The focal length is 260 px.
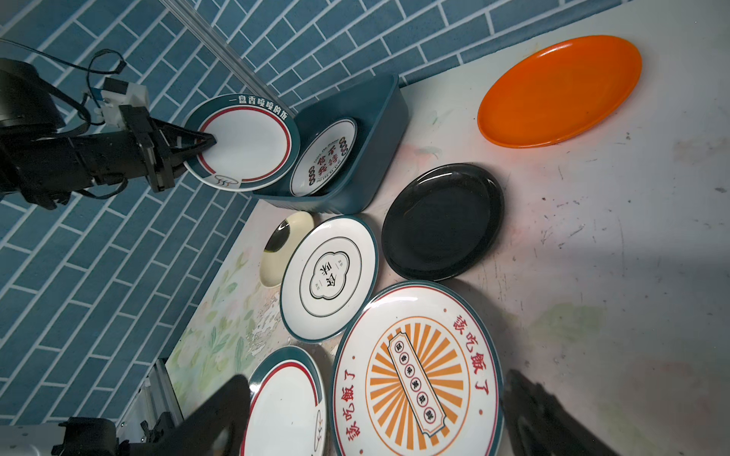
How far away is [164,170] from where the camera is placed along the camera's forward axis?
355 mm

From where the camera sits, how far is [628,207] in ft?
0.706

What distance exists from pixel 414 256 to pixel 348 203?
140mm

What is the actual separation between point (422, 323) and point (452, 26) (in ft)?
1.511

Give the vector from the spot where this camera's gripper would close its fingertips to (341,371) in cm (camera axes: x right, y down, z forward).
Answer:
(-3.3, 9.4, 20.4)

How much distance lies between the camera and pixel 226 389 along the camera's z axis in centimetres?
8.3

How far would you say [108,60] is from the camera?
0.555m

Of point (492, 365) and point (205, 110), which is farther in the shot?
point (205, 110)

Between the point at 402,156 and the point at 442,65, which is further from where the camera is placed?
the point at 442,65

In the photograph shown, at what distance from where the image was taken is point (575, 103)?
283 mm

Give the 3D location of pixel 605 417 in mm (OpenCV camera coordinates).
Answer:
(156, 111, 169)

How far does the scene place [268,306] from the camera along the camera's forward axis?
1.540 ft

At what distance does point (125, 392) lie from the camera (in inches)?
24.43

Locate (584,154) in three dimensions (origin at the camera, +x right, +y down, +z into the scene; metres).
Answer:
(0.213, -0.079, 0.257)

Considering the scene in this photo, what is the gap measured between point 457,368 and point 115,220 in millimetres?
762

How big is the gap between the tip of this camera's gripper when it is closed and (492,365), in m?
0.148

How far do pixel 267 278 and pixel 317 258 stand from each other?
0.457ft

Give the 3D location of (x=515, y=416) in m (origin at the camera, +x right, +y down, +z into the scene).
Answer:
(0.046, 0.053, 0.082)

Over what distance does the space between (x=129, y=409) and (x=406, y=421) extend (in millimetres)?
768

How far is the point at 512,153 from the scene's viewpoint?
0.307 m

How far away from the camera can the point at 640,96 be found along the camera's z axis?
0.251m

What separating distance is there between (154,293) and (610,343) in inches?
33.68

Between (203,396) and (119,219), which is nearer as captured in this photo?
(203,396)

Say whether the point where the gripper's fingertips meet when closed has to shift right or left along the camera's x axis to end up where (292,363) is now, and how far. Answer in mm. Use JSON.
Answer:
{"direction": "left", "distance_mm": 107}

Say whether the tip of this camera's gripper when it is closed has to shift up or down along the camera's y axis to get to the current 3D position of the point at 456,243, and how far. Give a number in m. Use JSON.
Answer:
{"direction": "up", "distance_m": 0.046}

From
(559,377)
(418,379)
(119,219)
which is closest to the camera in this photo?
(559,377)

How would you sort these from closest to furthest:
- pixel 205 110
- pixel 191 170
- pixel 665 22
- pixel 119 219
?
pixel 665 22 < pixel 191 170 < pixel 205 110 < pixel 119 219
